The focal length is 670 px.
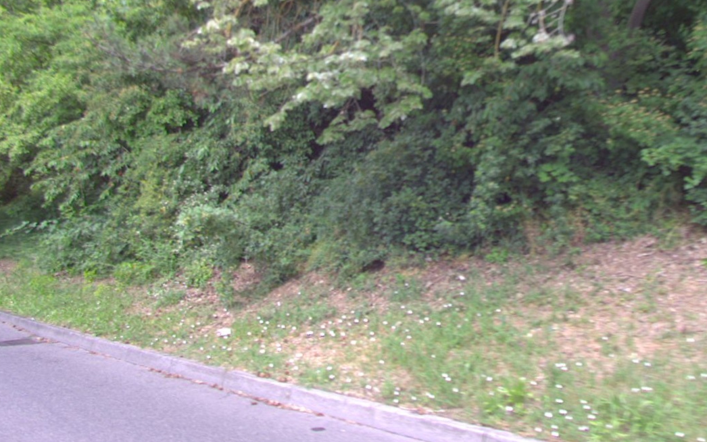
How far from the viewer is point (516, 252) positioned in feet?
23.7

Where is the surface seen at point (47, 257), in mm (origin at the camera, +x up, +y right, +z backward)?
(-695, -5973, -13876)

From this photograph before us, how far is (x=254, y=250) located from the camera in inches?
406

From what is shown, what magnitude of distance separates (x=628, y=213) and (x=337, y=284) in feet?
11.1

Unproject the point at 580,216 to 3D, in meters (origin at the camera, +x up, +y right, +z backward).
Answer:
(0.05, 2.42, -7.01)

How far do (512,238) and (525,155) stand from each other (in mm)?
964

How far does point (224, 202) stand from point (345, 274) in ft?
10.5

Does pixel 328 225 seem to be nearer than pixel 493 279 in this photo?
No

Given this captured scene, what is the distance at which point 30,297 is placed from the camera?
12.4m

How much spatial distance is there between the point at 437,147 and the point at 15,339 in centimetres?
652

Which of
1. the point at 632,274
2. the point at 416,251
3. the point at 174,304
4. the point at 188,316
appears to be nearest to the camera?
the point at 632,274

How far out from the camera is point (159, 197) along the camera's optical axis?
37.2ft

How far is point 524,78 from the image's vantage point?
6.74 m

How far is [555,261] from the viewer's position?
6.75m

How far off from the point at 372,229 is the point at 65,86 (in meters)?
8.11

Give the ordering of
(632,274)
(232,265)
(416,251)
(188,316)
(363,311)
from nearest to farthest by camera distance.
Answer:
(632,274) < (363,311) < (416,251) < (188,316) < (232,265)

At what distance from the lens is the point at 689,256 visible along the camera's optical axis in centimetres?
593

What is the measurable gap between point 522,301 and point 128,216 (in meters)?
7.90

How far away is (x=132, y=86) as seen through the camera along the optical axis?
11954 millimetres

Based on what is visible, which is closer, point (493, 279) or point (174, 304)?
point (493, 279)

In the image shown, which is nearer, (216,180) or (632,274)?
(632,274)

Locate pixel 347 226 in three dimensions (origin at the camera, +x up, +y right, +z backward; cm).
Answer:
(-6, -6, -824)

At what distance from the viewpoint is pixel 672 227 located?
6.48m
